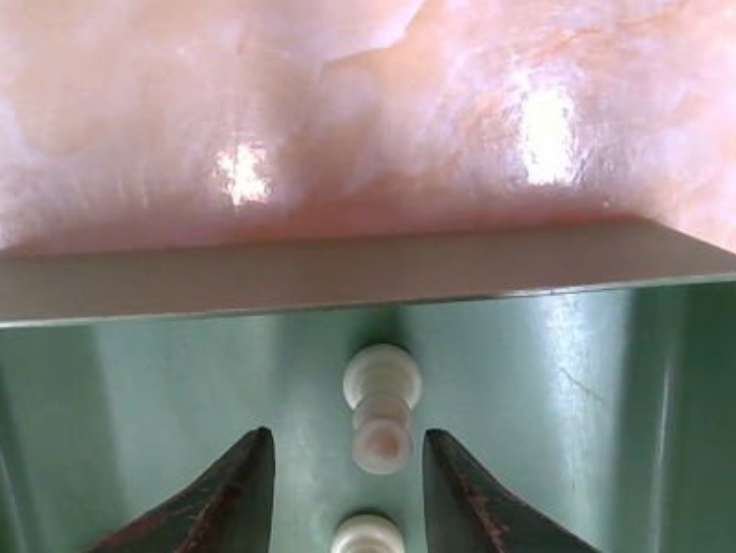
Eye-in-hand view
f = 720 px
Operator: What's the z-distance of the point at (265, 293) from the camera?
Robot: It's about 12.3 centimeters away.
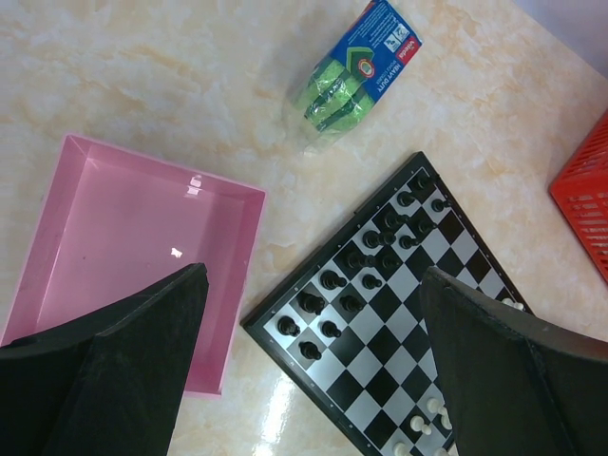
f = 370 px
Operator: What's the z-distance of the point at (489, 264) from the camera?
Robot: It's about 46.3 centimeters away.
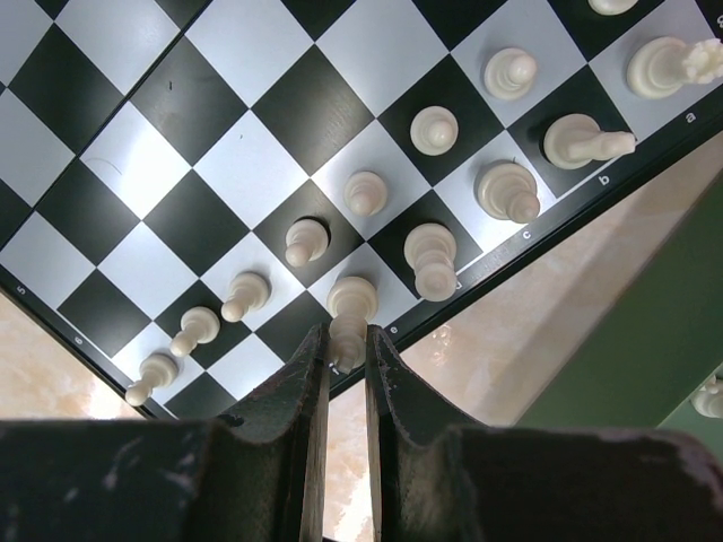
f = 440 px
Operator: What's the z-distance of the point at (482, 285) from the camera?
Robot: It's about 17.2 centimeters away.
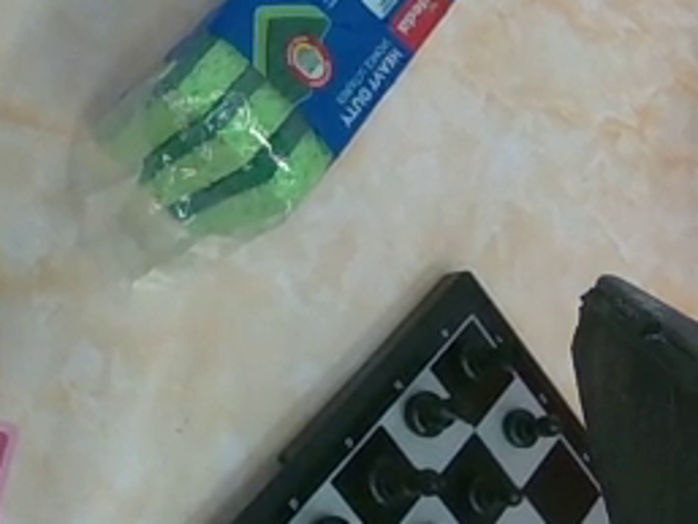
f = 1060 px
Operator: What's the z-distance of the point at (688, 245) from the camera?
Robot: It's about 54.5 centimeters away.
